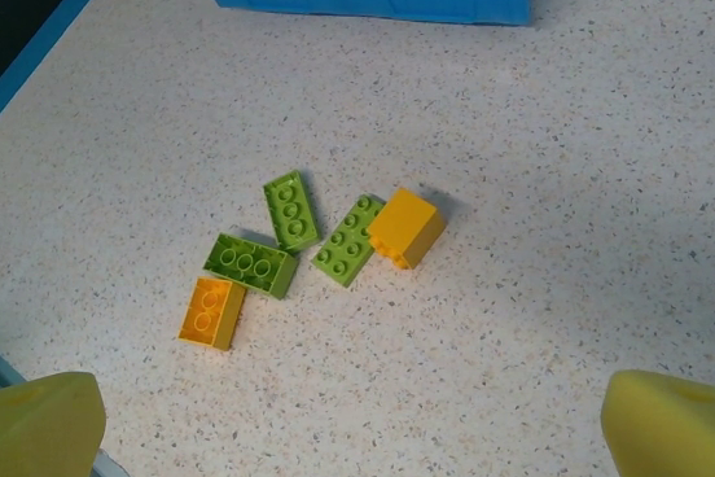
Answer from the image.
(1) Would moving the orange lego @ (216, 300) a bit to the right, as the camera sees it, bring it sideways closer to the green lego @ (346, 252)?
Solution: yes
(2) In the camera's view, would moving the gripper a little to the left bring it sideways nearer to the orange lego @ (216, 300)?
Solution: yes
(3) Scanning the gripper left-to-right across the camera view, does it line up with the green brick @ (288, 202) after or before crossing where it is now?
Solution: before
